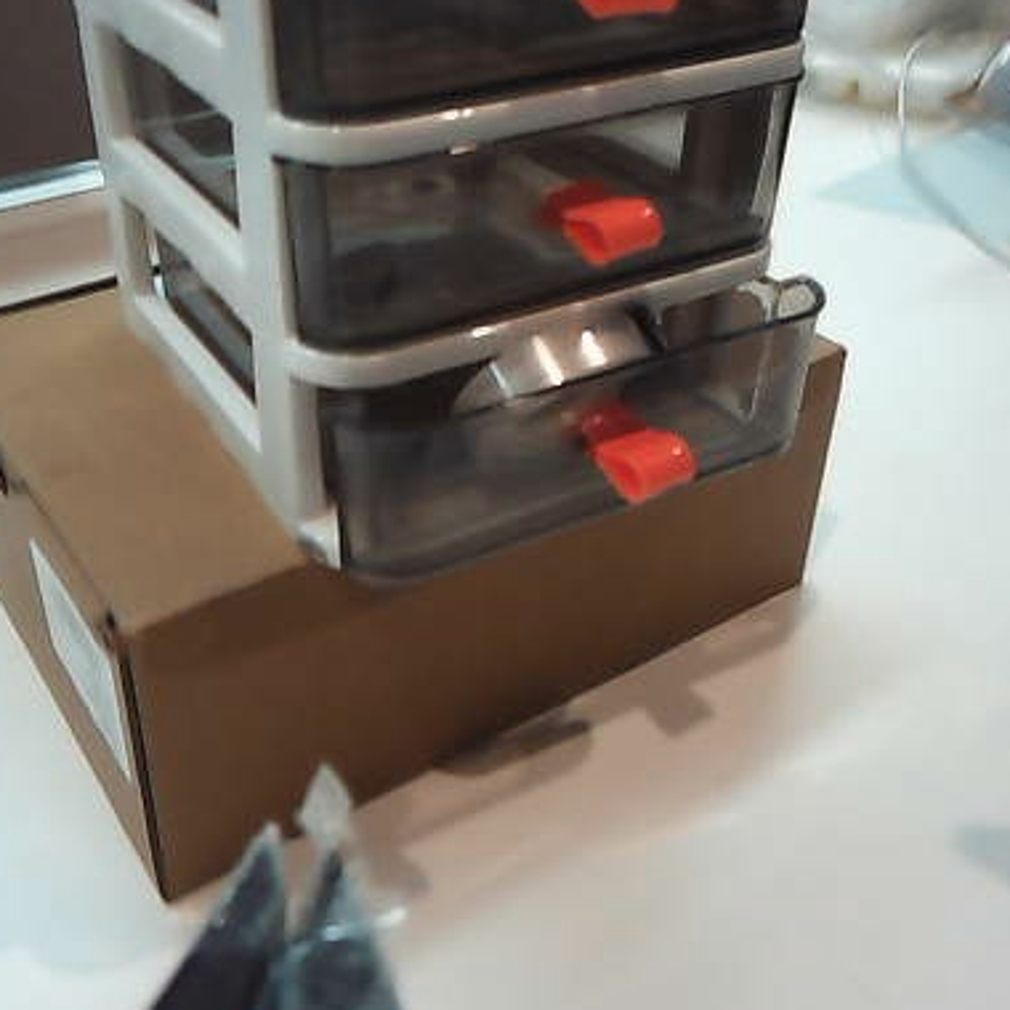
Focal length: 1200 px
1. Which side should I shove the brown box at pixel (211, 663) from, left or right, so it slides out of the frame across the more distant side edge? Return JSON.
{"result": "left"}
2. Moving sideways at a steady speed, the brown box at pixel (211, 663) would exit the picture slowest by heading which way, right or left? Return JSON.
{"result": "right"}
